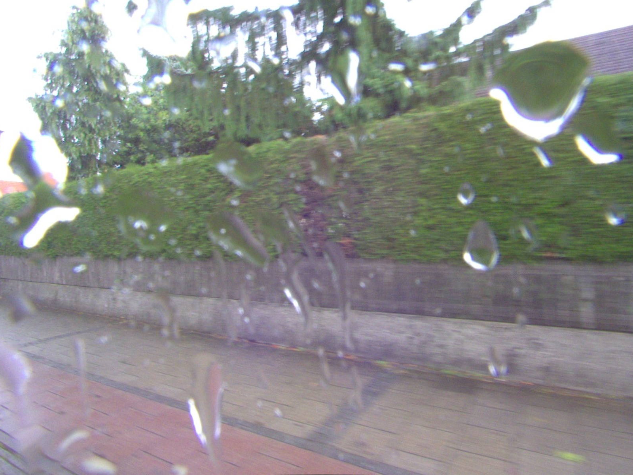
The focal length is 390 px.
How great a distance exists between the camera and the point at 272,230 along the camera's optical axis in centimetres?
493

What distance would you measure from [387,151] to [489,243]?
1398 mm

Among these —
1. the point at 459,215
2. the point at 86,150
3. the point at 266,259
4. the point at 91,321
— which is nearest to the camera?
the point at 459,215

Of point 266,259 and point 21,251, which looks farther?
point 21,251

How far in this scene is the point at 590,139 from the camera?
10.6 feet

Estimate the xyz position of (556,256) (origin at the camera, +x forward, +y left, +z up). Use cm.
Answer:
(341, -212, -16)

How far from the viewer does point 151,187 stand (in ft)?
20.7

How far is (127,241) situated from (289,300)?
11.3 feet

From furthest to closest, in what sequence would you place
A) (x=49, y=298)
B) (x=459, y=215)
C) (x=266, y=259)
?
(x=49, y=298) > (x=266, y=259) > (x=459, y=215)

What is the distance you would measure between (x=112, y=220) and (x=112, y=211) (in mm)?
167

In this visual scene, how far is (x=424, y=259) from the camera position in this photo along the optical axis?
4006 mm

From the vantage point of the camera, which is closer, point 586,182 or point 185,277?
point 586,182

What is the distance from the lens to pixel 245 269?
17.6 ft

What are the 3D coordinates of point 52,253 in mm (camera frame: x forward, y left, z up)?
(8286, 5593, -331)

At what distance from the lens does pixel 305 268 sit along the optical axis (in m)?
4.79

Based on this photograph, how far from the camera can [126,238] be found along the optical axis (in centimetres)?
669

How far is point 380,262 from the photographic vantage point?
426cm

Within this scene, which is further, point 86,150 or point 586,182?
point 86,150

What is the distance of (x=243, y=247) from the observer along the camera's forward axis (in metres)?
5.25

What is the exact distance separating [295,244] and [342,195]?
0.82 metres

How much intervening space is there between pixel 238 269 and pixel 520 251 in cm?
350

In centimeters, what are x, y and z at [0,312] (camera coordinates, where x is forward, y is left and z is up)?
(778, 628, -144)

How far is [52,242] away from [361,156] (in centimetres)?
729
